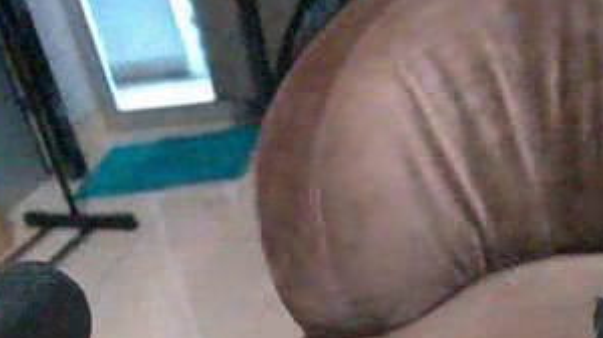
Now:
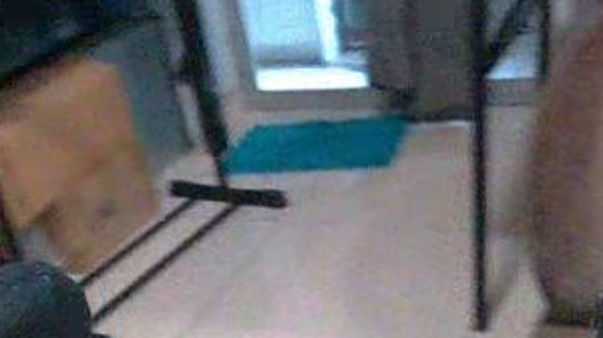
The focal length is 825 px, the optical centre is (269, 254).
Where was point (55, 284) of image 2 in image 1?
on the gripper
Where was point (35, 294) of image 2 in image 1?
on the gripper
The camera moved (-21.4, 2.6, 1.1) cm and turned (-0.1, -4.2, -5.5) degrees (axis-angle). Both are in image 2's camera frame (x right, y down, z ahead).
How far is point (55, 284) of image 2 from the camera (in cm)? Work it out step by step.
Same point in image 1: it moves with the camera, so can't triangulate
Depth ≈ 9.6 cm
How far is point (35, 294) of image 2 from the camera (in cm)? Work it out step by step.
Same point in image 1: it moves with the camera, so can't triangulate
Depth ≈ 8.9 cm
